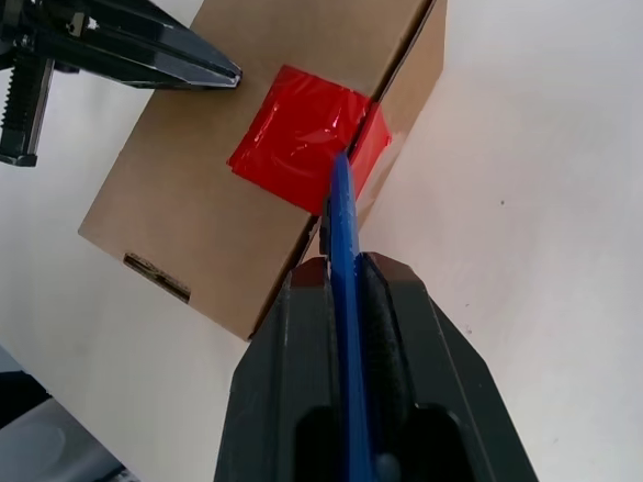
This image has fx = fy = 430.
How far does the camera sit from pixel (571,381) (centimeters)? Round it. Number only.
17
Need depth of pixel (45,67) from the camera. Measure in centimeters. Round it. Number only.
16
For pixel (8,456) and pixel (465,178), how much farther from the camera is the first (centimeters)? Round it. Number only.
14
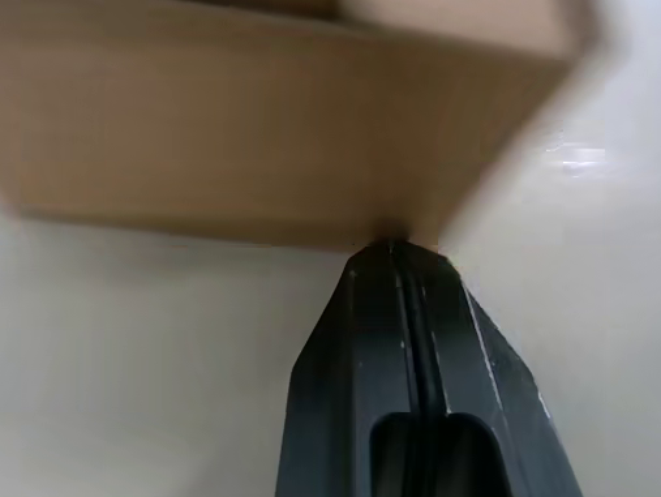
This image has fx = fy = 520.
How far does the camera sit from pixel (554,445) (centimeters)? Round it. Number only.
6
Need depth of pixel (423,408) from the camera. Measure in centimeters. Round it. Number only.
6
